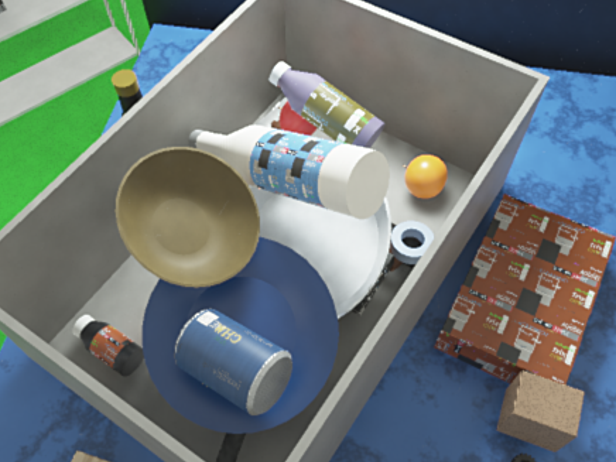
Q: I want to know how far the box at <540, 411> is from the camera. Report lengths in centimeters. No need to be exact. Leave out the unit.
A: 71
Q: How far is the box at <540, 411> located from pixel <442, 312>? Report lengths in centimeters. No need to be exact. Leave out the unit.
A: 19
Q: How far away does pixel <273, 54> sit from the point where this was shot? Report lengths in centimeters. No need to be exact. Leave out the unit.
A: 98
Q: Distance from camera to the bottle at <327, 108>: does it exceed 180 cm? Write 1 for yes and 0 for no.
A: 0
